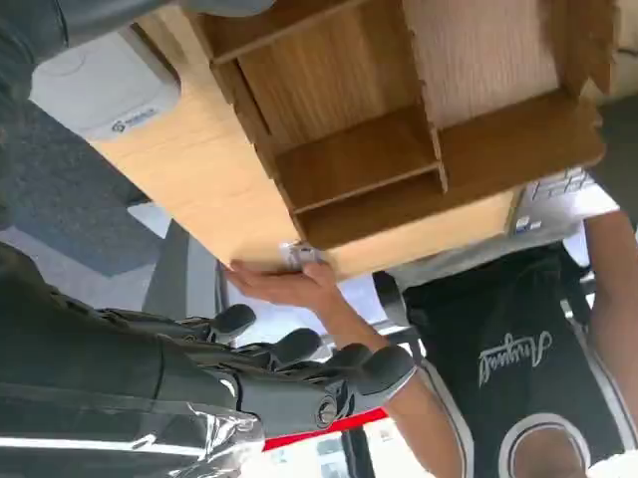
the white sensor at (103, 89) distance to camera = 0.270 meters
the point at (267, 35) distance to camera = 0.209 meters
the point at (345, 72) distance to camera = 0.266 meters
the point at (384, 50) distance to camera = 0.259 meters
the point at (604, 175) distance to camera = 0.363 meters
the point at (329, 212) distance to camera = 0.292 meters
